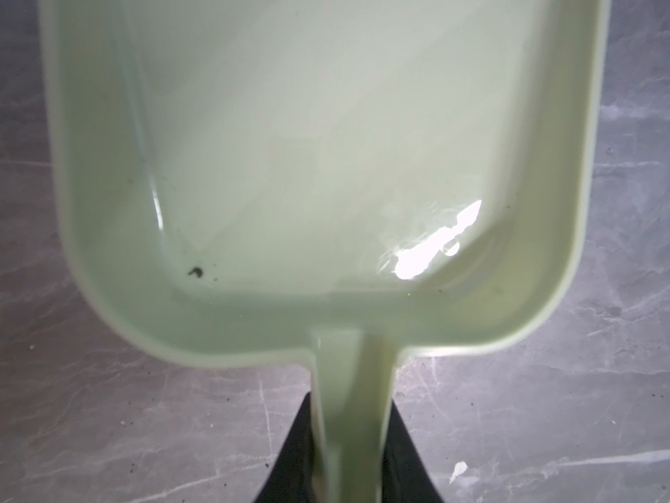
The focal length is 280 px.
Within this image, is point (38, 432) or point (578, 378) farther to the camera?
point (578, 378)

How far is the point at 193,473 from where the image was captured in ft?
0.488

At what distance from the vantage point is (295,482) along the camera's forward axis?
0.212 ft

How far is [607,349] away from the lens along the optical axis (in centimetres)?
16.7

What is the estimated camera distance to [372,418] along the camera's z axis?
0.071 m

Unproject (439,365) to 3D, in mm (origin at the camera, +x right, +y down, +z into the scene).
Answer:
(60, 60, 158)

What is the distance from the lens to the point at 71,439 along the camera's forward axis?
0.469ft

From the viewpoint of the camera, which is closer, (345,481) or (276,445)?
(345,481)

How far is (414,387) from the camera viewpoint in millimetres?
157

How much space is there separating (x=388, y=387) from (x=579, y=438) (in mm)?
186

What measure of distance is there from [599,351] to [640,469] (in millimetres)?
82

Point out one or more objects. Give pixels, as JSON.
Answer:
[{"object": "dustpan", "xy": [303, 152]}]

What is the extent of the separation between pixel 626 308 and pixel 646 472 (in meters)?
0.103

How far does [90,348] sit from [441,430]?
186 millimetres

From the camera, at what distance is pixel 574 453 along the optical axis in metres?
0.169

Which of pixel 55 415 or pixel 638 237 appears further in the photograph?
pixel 638 237

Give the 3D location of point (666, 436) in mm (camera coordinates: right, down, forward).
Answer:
(216, 113, 175)

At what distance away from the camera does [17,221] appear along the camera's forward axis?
0.135 metres
